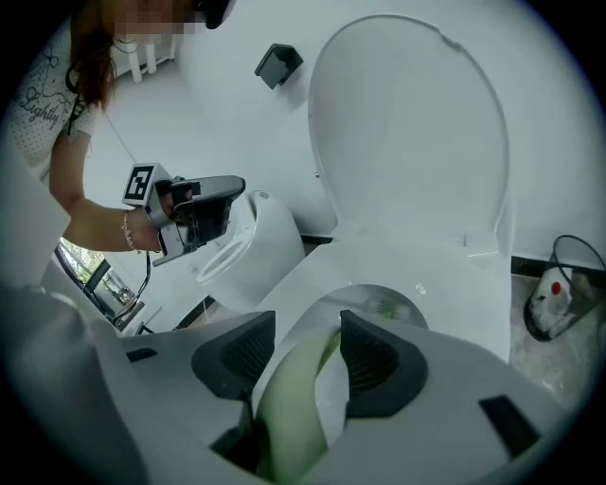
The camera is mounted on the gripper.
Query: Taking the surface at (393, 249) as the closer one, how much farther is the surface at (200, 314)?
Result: About 89.1 centimetres further away.
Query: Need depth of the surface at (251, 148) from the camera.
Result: That's 89.2 centimetres.
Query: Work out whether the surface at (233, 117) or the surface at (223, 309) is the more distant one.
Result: It's the surface at (223, 309).
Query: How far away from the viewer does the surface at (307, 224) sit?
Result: I'd say 108.1 centimetres.
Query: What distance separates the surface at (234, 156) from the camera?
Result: 109.9 centimetres, roughly.
